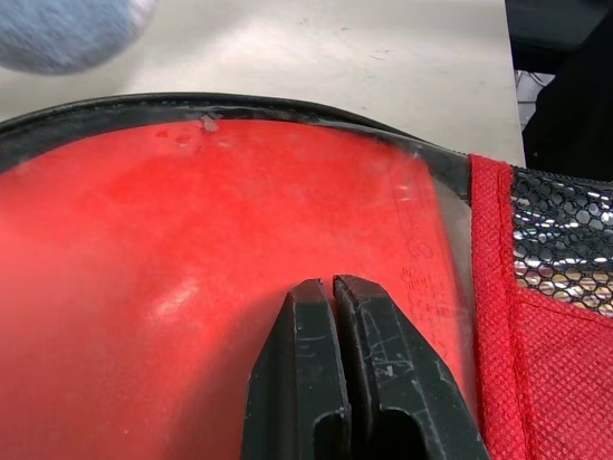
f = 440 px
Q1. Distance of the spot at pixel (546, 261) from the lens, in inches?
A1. It's roughly 4.6 in from the lens.

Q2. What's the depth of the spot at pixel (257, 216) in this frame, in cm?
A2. About 12.2 cm.

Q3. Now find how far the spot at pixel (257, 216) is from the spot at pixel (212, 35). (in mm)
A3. About 123 mm.

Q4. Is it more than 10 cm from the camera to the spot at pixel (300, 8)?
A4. yep

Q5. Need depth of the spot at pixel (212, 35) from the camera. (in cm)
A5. The spot at pixel (212, 35) sits about 20.4 cm away.

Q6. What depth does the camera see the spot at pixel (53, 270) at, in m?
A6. Roughly 0.104 m from the viewpoint.

